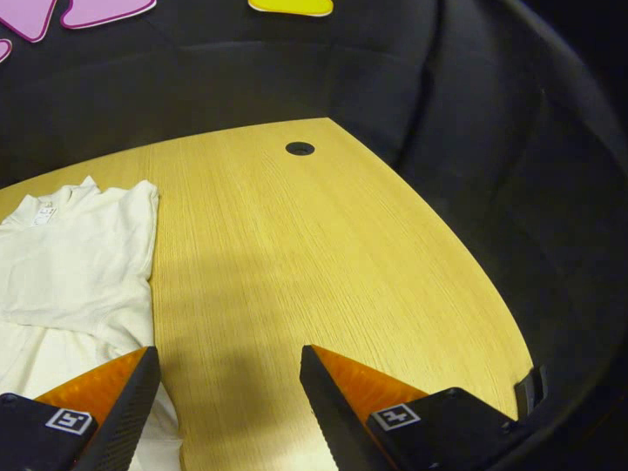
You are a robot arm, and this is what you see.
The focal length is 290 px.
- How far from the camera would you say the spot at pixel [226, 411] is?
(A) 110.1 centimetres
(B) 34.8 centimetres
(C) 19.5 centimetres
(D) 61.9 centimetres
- C
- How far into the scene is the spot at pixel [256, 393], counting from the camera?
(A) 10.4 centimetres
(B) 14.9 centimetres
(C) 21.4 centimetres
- C
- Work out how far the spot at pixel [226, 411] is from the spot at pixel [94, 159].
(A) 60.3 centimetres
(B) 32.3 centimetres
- A
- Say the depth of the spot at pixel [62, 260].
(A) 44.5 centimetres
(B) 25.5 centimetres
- B
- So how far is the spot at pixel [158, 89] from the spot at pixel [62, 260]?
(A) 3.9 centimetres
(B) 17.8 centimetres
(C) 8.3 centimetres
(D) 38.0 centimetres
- D
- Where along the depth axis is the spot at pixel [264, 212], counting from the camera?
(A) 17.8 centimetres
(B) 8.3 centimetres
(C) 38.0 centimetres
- C
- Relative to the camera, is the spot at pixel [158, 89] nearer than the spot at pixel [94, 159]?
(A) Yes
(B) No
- A
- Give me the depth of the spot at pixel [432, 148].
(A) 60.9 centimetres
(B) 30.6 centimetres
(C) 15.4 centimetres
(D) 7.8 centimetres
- A
